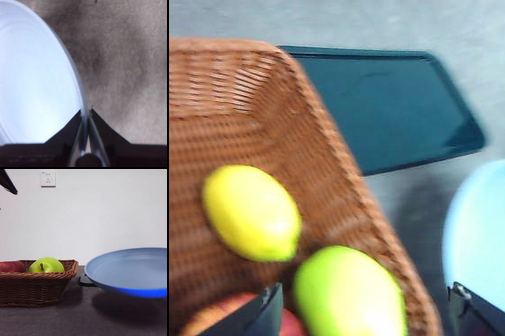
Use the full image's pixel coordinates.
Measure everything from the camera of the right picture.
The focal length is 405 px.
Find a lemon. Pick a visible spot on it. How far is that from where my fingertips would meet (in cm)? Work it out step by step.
Where the fingertips would meet: pixel (366, 296), depth ≈ 13.3 cm
Lemon: pixel (251, 211), depth ≈ 27.7 cm
Forward = object depth - fingertip depth = 27.7 - 13.3 = 14.4 cm
Right of the fingertips ≈ -7.9 cm
Down from the fingertips ≈ -2.9 cm
Distance = sqrt(forward^2 + right^2 + down^2) = sqrt(14.4^2 + (-7.9)^2 + (-2.9)^2) = 16.7 cm
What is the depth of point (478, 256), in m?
0.415
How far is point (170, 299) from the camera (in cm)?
27.4
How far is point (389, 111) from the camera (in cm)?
48.3
